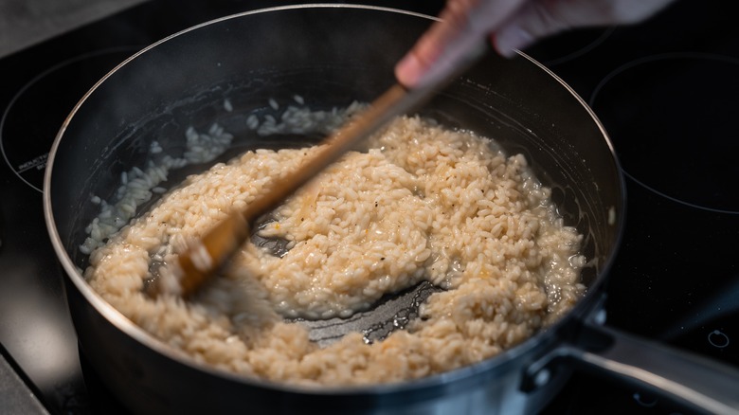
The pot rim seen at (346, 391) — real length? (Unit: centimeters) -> 21.3 cm.
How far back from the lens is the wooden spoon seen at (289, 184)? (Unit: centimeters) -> 49.3 cm.
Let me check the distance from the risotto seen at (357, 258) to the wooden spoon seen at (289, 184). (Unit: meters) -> 0.059 m.
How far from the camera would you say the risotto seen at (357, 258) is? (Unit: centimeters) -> 52.6 cm.
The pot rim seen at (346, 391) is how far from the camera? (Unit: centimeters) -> 38.3 cm.
